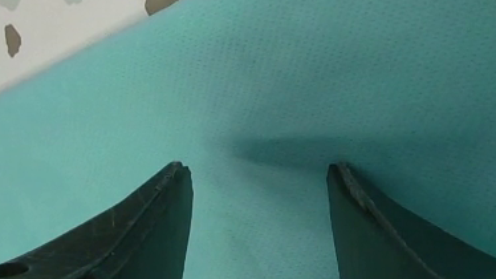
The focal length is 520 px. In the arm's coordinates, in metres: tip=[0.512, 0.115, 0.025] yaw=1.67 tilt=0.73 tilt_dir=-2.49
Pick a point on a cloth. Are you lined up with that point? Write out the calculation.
Cloth: at (470, 29)
Where the gripper would land, going straight down: (271, 163)
Error right in the image ≈ 0.053 m
Error up in the image ≈ 0.043 m
Image right, in the arm's axes = (cos(yaw), sin(yaw)) = (cos(1.67), sin(1.67)) = (-0.099, 0.995)
Image up, in the arm's axes = (-sin(yaw), cos(yaw)) = (-0.995, -0.099)
Move = error right * image right + error up * image up = 0.053 * (-0.099, 0.995) + 0.043 * (-0.995, -0.099) = (-0.048, 0.048) m
New position = tip + move = (0.512, 0.115) + (-0.048, 0.048) = (0.464, 0.163) m
Length of the move = sqrt((-0.048)^2 + 0.048^2) = 0.068 m
Lined up (within 0.02 m)? 0.068 >= 0.02, so no
